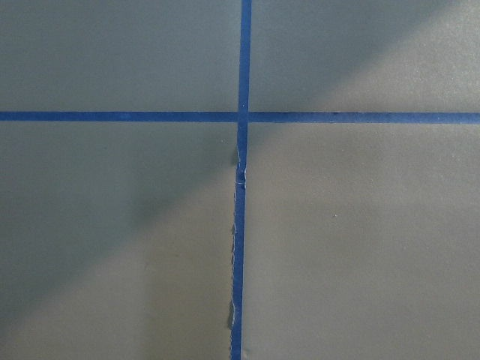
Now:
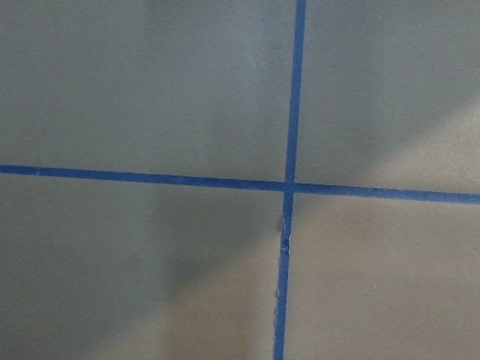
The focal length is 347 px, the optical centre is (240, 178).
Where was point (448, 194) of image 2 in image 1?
[412, 114]
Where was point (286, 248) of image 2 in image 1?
[241, 182]
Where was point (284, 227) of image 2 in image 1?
[239, 160]
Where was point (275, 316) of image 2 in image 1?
[233, 253]
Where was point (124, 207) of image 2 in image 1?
[69, 149]
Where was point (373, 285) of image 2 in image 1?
[335, 215]
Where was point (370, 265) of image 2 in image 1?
[331, 194]
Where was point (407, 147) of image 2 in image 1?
[368, 66]
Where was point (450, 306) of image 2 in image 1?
[416, 233]
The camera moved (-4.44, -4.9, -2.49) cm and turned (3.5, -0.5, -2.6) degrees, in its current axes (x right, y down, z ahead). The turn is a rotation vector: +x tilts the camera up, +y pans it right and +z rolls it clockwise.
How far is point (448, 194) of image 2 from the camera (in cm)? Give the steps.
In image 1: (412, 114)
Lens distortion: small
Corrected for the turn = (412, 114) rotated by (-3.5, 0.5, 2.6) degrees = (417, 143)
Disparity in y = 143 − 194 = -51 px
Pixels from centre = 143 − 178 = -35 px
Depth = (focal length × move down − pixels from centre × move ahead) ÷ disparity = (347 × (-4.9) − (-35) × (-2.49)) ÷ (-51) = (-1700.3 − 87.15) ÷ (-51) = -1787.45 ÷ (-51) = 35.0 cm
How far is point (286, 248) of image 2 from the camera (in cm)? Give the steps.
In image 1: (241, 182)
Lens distortion: small
Corrected for the turn = (241, 182) rotated by (-3.5, 0.5, 2.6) degrees = (243, 203)
Disparity in y = 203 − 248 = -45 px
Pixels from centre = 203 − 178 = 25 px
Depth = (focal length × move down − pixels from centre × move ahead) ÷ disparity = (347 × (-4.9) − 25 × (-2.49)) ÷ (-45) = (-1700.3 − (-62.25)) ÷ (-45) = -1638.05 ÷ (-45) = 36.4 cm
